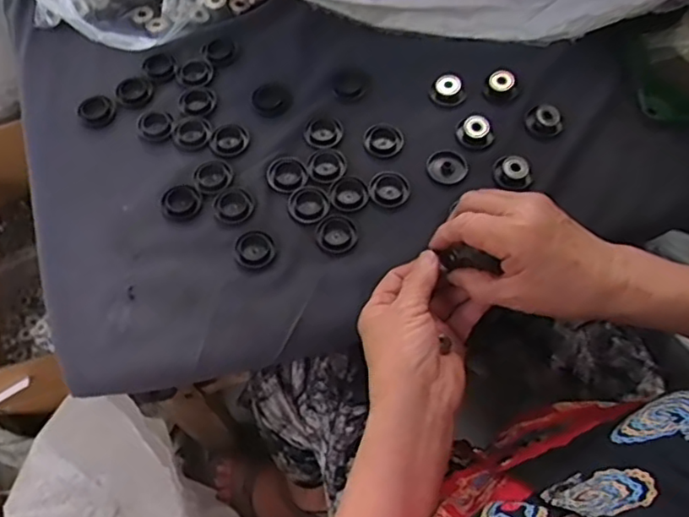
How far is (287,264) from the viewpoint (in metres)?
0.500

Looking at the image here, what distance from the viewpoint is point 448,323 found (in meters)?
0.459

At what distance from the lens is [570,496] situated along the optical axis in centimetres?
33.9

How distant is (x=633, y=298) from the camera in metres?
0.396

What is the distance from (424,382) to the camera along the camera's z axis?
39.8 cm

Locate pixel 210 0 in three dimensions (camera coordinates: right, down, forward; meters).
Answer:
(-0.131, -0.253, 0.616)

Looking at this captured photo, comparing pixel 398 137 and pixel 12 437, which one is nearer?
pixel 398 137

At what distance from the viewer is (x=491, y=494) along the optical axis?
16.39 inches

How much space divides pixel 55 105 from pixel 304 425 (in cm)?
36.3

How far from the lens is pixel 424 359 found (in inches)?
15.69

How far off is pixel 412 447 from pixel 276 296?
165 millimetres

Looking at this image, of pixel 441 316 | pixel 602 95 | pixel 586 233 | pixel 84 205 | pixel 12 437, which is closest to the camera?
pixel 586 233

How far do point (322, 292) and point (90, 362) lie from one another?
0.183 m

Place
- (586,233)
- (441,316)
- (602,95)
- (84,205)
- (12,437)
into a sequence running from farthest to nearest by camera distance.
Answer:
1. (12,437)
2. (602,95)
3. (84,205)
4. (441,316)
5. (586,233)

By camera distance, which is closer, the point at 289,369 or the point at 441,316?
the point at 441,316

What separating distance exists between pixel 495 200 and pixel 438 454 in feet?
0.553

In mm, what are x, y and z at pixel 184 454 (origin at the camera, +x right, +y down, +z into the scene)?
(-221, 270, 867)

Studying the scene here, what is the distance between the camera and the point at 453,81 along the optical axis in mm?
571

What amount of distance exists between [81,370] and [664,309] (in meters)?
0.412

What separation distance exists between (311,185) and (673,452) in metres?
0.334

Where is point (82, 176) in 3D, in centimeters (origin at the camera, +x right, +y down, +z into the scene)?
(-22.1, -6.9, 52.9)

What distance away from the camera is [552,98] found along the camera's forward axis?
56.6cm

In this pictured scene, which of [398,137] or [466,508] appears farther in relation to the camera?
[398,137]
